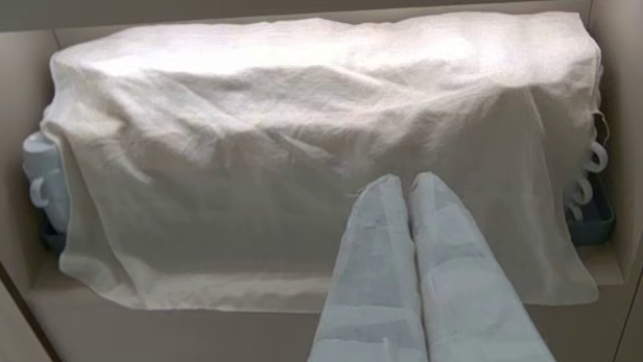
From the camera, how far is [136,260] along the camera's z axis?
935 millimetres

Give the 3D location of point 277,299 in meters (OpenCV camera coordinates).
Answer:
(-0.058, 0.159, 0.897)

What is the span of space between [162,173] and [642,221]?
606mm

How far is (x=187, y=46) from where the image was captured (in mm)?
979

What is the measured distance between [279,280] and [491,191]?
0.988 ft

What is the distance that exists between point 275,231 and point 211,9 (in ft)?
1.16

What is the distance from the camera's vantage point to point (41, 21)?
2.168 ft

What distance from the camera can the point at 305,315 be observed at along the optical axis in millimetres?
916

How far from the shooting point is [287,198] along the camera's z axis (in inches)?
35.30

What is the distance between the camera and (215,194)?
2.991 feet

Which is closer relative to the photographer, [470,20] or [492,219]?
[492,219]

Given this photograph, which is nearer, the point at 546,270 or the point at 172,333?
the point at 546,270

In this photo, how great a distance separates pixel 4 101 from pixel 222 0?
0.42 metres

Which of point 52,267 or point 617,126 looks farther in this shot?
point 52,267

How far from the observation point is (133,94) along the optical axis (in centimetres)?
93.0

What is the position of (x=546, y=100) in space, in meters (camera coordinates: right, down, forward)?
(0.274, -0.097, 0.827)

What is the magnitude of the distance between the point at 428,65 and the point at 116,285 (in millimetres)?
512

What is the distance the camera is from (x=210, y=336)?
95.7 cm

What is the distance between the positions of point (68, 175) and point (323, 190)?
33.5 centimetres

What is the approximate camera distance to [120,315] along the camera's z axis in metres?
0.94

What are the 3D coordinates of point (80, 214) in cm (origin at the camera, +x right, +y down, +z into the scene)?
(-32.3, 4.7, 92.8)
